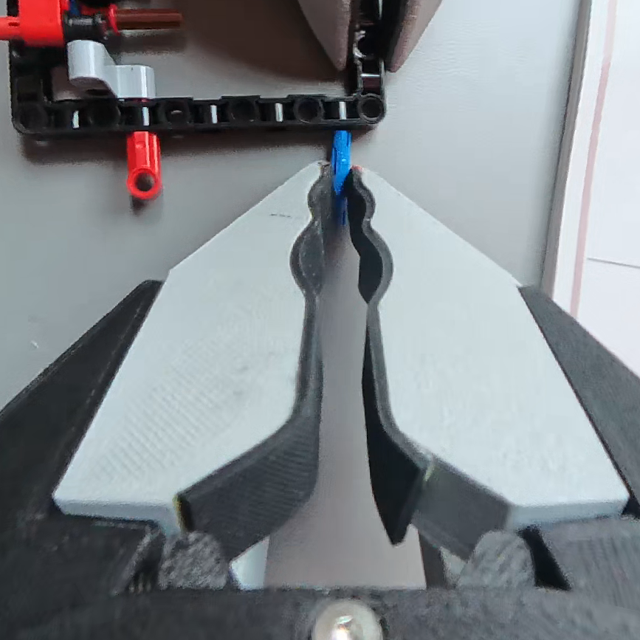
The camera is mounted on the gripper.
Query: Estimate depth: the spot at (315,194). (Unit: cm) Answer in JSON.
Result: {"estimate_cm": 12.3}
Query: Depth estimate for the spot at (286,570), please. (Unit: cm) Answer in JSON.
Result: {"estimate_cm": 16.0}
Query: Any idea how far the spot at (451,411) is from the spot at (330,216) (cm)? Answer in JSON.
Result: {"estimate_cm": 6.9}
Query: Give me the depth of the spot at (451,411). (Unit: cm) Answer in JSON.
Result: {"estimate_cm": 7.7}
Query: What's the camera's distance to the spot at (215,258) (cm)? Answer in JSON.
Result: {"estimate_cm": 10.2}
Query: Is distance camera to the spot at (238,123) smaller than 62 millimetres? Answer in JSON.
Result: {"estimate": false}
